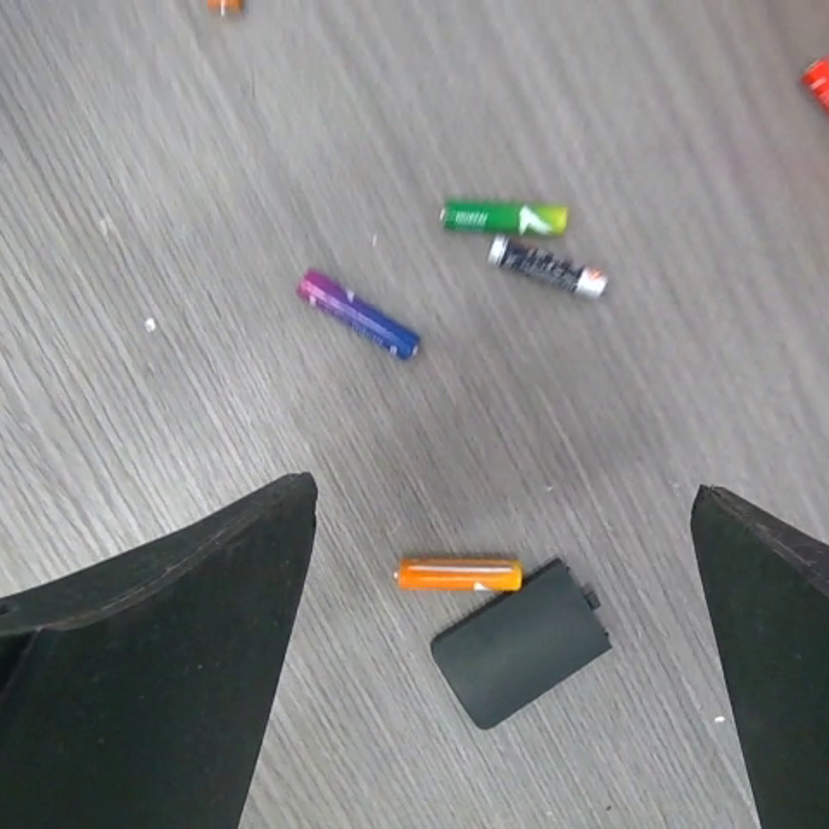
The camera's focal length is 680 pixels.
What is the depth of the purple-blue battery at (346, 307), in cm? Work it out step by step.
Actual size ≈ 4.3 cm
Edge pixels: (303, 280), (417, 351)
Size in the image = √((417 − 303)² + (351 − 280)²) = 134 px
Depth = focal length × actual size ÷ size in the image = 680 × 4.3 ÷ 134 = 21.8 cm
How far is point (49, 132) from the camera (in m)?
0.21
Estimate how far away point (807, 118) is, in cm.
26.0
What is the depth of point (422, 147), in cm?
23.3
